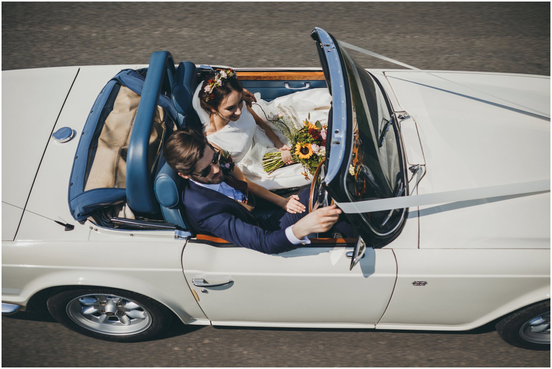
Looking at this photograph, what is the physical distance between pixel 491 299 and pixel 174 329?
81.9 inches

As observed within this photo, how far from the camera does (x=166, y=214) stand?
2266 millimetres

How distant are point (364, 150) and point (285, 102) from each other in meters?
1.20

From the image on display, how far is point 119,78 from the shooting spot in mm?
2752

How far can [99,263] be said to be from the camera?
2229 millimetres

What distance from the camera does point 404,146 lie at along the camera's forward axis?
2.48m

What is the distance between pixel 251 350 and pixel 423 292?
129 cm

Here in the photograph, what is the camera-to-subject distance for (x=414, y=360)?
2.74 m

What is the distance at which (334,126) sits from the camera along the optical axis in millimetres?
1958

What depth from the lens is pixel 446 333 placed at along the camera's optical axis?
9.27 ft

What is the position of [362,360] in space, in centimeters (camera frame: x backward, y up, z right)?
(-276, -119, 59)

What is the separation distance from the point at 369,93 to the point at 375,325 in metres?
1.44

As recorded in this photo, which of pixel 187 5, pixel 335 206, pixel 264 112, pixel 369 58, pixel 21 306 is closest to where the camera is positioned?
pixel 335 206

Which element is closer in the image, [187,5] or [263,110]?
[263,110]

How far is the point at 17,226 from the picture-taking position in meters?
2.26

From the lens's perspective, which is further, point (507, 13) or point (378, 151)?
point (507, 13)

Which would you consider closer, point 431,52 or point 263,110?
point 263,110

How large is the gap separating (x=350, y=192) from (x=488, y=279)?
892mm

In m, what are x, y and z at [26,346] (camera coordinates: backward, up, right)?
(-2.88, -1.14, -1.76)

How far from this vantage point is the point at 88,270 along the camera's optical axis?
2256 mm

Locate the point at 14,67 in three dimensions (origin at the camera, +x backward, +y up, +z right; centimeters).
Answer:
(-478, 138, -306)

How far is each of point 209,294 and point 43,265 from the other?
93 centimetres

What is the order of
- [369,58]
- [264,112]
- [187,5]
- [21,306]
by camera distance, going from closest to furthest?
[21,306]
[264,112]
[369,58]
[187,5]
